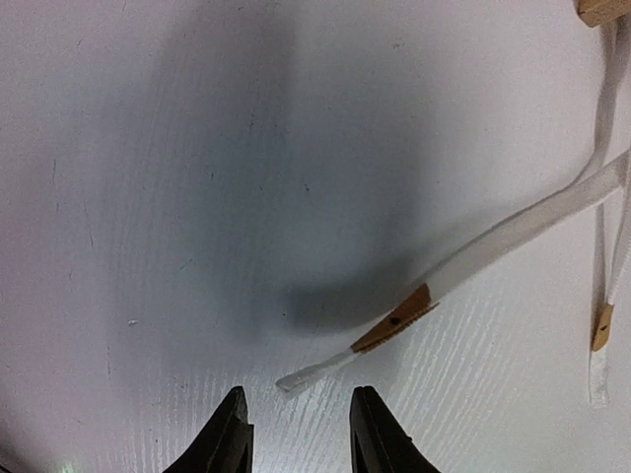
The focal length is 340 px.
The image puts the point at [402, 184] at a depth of 10.1 cm.
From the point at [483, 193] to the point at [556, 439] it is 15.4 cm.
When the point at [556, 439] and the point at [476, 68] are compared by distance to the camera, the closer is the point at [476, 68].
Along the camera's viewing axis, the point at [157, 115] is 9.4 cm out.
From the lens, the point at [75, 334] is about 10.3 cm away.
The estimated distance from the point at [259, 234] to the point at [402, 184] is 4.7 cm.
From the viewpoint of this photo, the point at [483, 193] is 10.2 cm away.
